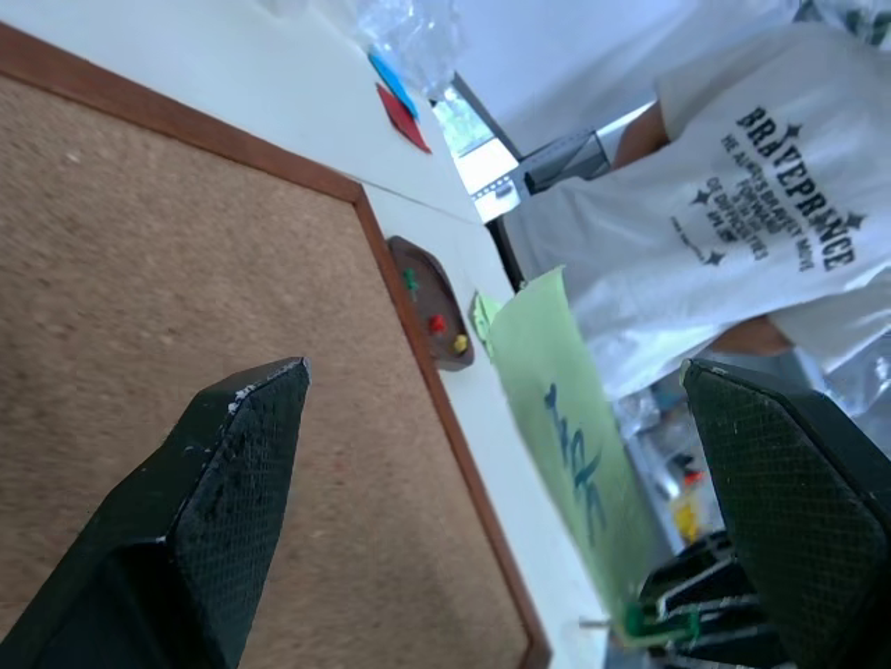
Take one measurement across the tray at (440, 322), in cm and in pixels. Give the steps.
True span ≈ 9.5 cm
Edge pixels: (410, 241), (459, 370)
Span in the image = √((459 − 410)² + (370 − 241)²) = 138 px
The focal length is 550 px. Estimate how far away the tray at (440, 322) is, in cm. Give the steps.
Distance = focal length × true span ÷ span in the image = 550 × 9.5 ÷ 138 = 37.9 cm
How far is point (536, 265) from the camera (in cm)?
89.3
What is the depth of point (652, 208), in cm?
85.7
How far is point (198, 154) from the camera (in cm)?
21.0
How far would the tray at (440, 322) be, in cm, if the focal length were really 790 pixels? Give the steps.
Distance = focal length × true span ÷ span in the image = 790 × 9.5 ÷ 138 = 54.4 cm
